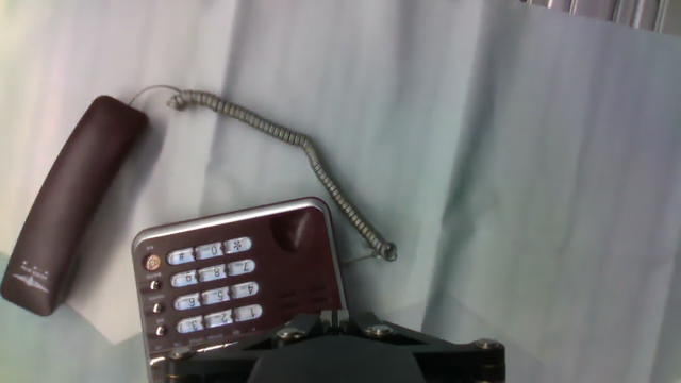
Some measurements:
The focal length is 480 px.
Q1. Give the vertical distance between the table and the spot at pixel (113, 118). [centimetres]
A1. 2.5 centimetres.

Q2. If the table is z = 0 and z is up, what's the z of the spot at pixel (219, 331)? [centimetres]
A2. 4.2 centimetres.

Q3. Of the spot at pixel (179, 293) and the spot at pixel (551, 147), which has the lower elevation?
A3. The spot at pixel (551, 147).

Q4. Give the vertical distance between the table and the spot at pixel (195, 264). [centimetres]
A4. 3.1 centimetres.

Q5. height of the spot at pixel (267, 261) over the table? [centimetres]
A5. 3.3 centimetres.

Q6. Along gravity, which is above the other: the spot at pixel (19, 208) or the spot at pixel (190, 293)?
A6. The spot at pixel (190, 293).

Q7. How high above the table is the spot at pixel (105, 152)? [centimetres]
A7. 2.9 centimetres.

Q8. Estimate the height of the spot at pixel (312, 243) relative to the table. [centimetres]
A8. 3.1 centimetres.

